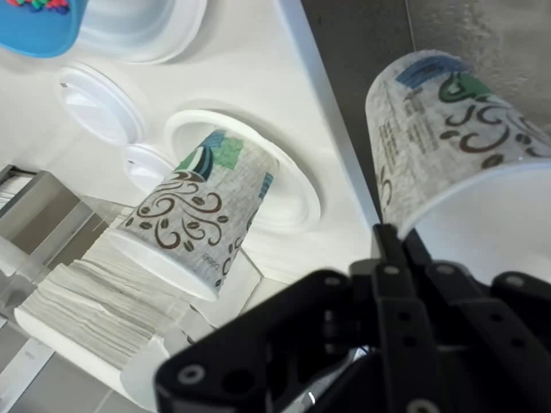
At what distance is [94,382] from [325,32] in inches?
21.50

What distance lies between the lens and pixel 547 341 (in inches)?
3.98

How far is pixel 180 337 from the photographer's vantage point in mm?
477

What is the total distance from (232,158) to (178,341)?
26.0 cm

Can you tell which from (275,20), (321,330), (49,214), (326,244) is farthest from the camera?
(49,214)

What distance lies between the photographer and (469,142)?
0.14 metres

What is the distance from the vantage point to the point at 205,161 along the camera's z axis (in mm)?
304

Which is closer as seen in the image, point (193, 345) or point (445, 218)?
point (193, 345)

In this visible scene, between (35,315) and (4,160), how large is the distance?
316 millimetres

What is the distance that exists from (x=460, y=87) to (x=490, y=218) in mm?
63

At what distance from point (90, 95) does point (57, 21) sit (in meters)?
0.14

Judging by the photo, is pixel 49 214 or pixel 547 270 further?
pixel 49 214

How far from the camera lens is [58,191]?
0.69 m

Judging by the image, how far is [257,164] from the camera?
0.31 metres

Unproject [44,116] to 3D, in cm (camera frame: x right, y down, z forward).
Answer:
(-26.0, -10.2, 50.7)

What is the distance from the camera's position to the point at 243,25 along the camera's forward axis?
0.24 meters

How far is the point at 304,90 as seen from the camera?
26.2 centimetres

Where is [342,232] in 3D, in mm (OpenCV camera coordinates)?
(60, 23, 376)

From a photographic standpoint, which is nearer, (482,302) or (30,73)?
(482,302)

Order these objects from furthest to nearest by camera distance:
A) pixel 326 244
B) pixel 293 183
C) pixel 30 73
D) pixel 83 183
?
pixel 83 183
pixel 30 73
pixel 326 244
pixel 293 183

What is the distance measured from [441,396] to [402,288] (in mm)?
46

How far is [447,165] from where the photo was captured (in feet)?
0.47

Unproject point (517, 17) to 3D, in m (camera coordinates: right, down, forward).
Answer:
(0.193, -0.151, 0.320)
